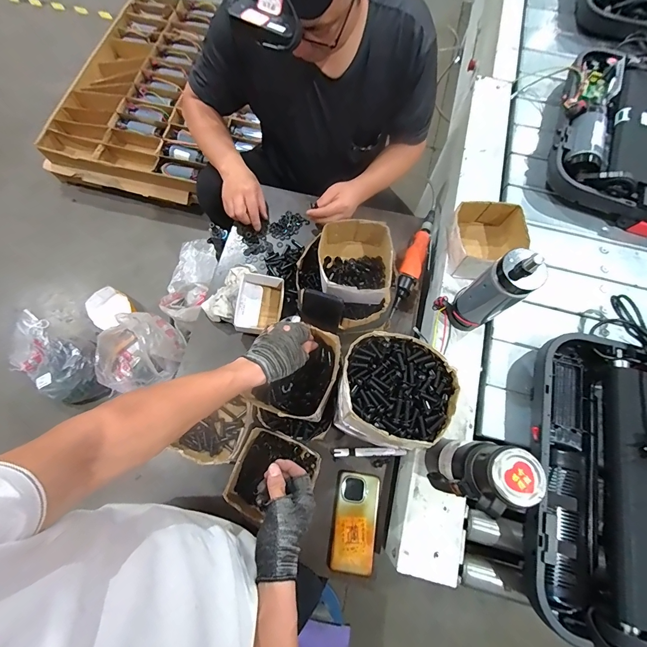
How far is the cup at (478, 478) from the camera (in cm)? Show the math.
Edges: (426, 467), (547, 489)
True size across the view ≈ 18.1 cm
Size in pixels = sqrt((547 - 426)^2 + (489 - 467)^2) = 123 px
Focal length ≈ 330 px
Depth = focal length * true size / size in pixels = 330 * 18.1 / 123 = 48.6 cm
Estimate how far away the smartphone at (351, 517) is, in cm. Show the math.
Edges: (359, 472), (349, 574)
True size across the view ≈ 19.0 cm
Size in pixels = sqrt((359 - 349)^2 + (574 - 472)^2) = 102 px
Depth = focal length * true size / size in pixels = 330 * 19.0 / 102 = 61.5 cm
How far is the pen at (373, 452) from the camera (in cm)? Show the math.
Edges: (330, 453), (406, 451)
True size across the view ≈ 15.1 cm
Size in pixels = sqrt((406 - 330)^2 + (453 - 451)^2) = 76 px
Depth = focal length * true size / size in pixels = 330 * 15.1 / 76 = 65.6 cm
